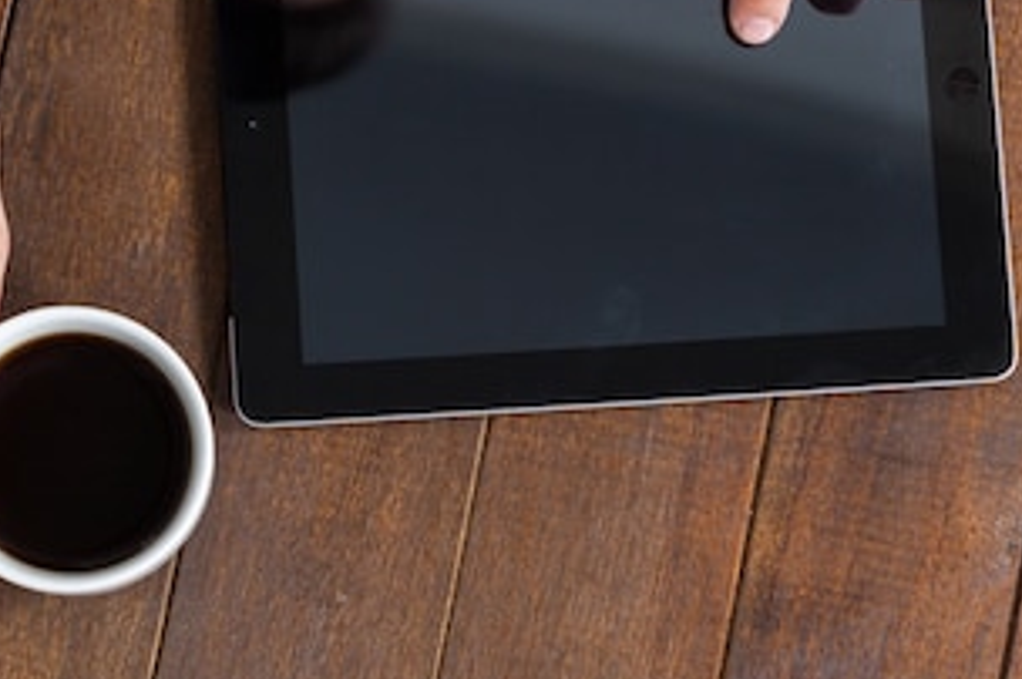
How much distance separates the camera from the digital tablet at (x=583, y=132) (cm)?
95.0 centimeters
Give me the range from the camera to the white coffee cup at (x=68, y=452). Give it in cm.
92.3 centimeters
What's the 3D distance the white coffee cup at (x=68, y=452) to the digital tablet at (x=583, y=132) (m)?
0.182 meters
